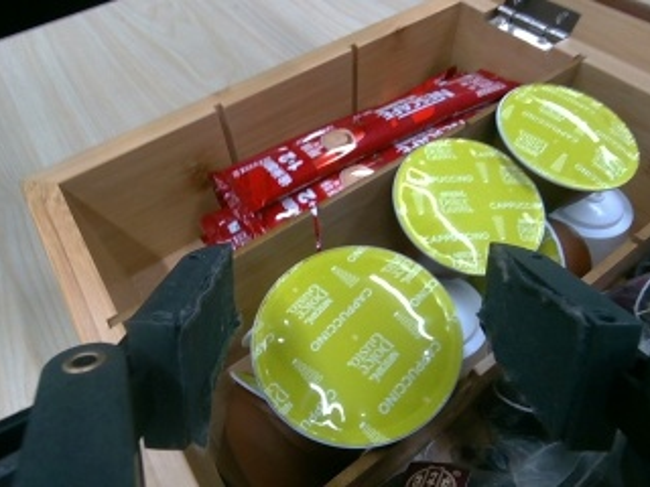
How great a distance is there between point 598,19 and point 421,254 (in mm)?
137

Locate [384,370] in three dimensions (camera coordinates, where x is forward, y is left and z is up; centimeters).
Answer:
(10.5, -1.4, -3.0)

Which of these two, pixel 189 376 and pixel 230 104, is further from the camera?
pixel 230 104

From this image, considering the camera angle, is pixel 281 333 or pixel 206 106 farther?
pixel 206 106

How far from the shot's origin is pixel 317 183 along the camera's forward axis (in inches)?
7.22

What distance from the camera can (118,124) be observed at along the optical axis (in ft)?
0.97

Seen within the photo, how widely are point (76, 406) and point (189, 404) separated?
19mm

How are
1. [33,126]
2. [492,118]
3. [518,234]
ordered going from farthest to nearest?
[33,126] > [492,118] > [518,234]

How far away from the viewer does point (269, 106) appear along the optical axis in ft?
0.64

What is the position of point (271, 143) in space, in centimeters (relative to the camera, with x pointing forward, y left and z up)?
(20.8, 2.5, 4.7)

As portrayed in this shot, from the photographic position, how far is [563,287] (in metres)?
0.07

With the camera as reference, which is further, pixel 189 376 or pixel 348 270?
pixel 348 270

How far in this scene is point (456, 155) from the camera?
0.16 metres

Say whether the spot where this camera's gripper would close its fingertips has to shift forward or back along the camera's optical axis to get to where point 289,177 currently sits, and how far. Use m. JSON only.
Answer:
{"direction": "forward", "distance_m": 0.066}

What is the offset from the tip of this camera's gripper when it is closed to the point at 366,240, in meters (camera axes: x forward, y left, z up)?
(0.060, -0.009, 0.010)

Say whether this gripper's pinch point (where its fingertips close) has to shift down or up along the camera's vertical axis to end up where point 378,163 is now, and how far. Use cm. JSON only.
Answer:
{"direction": "up", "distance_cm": 4.3}

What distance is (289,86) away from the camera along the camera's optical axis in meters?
0.19

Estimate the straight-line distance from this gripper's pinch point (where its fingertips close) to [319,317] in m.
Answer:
0.01

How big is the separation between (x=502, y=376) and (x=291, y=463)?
0.231 ft

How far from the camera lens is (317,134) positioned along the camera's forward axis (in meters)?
0.20

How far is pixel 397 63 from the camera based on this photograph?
223 mm

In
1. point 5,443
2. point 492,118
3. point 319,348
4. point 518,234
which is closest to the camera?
point 5,443

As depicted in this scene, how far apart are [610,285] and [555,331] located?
0.342 feet

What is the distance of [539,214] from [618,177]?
1.26 inches

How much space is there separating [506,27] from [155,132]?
170 millimetres

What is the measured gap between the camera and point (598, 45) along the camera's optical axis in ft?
0.63

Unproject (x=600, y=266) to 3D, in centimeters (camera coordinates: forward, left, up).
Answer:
(12.7, -7.9, -0.7)
